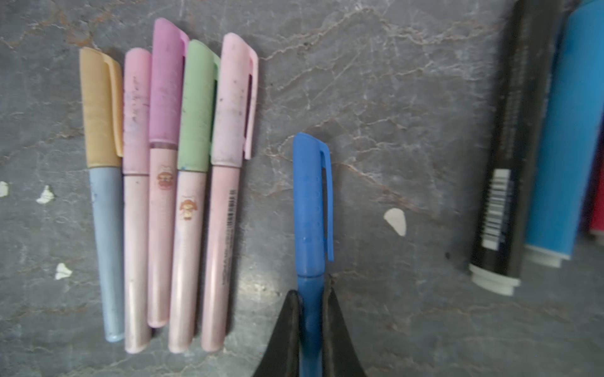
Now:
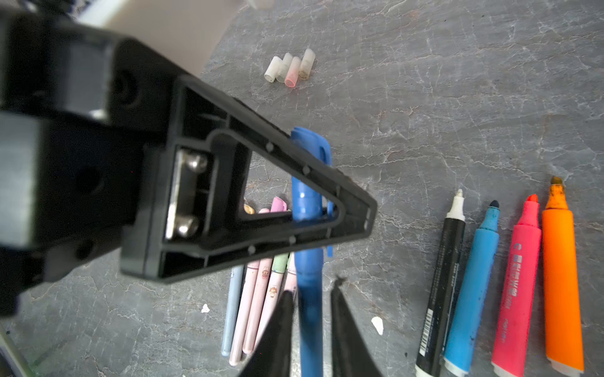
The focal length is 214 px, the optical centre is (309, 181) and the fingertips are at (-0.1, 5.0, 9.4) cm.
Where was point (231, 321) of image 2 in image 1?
[112, 281]
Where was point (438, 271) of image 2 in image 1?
[515, 97]
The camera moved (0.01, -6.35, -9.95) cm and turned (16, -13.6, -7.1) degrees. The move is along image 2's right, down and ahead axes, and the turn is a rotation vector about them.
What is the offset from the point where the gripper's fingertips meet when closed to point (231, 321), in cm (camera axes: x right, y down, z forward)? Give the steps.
Match in image 1: (112, 281)
Lens distortion: small
Without the rotation = (112, 281) rotated by (-16, 13.6, 7.1) degrees = (156, 315)
Disparity in x = 156 - 231 = -75 px
Pixels from centre = 156 - 309 = -153 px
Depth = (focal length * move right - pixels from centre * move ahead) / disparity = (214 * 0.01 - (-153) * (-9.95)) / (-75) = (2.14 - 1522.35) / (-75) = -1520.21 / (-75) = 20.3 cm
Right of the camera ≈ -7.5 cm
Down from the camera ≈ 12.6 cm
Offset = (right, down, depth) - fingertips = (-7.5, 12.6, 20.3) - (-0.1, 5.0, 9.4) = (-7.4, 7.6, 10.9) cm
Would the fingertips close on that exact spot? no
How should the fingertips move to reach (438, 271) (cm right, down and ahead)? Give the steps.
Match in image 1: (515, 97)
Lens distortion: small
Without the rotation = (515, 97) rotated by (-16, 13.6, 7.1) degrees = (633, 180)
Disparity in x = 633 - 438 = 195 px
Pixels from centre = 633 - 309 = 324 px
Depth = (focal length * move right - pixels from centre * move ahead) / disparity = (214 * 0.01 - 324 * (-9.95)) / 195 = (2.14 - (-3223.8)) / 195 = 3225.94 / 195 = 16.5 cm
Right of the camera ≈ 9.9 cm
Down from the camera ≈ 6.5 cm
Offset = (right, down, depth) - fingertips = (9.9, 6.5, 16.5) - (-0.1, 5.0, 9.4) = (10.0, 1.5, 7.1) cm
Would the fingertips close on that exact spot? no
